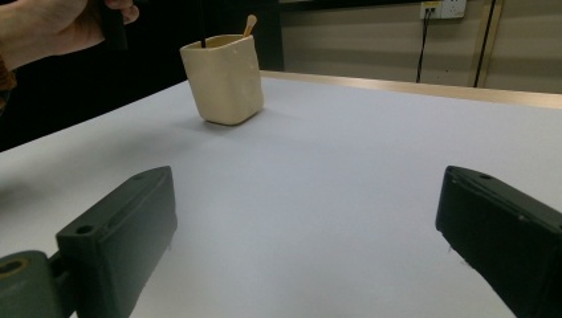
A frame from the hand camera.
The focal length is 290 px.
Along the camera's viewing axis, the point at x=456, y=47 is 50 inches out.
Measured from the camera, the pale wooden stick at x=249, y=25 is 15 inches away.
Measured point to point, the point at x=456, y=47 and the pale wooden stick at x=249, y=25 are 49 inches apart.
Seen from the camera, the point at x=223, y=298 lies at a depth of 7 inches.
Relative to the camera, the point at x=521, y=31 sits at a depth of 45 inches.
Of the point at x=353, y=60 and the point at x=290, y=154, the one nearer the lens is the point at x=290, y=154.
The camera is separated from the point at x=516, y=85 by 48 inches.
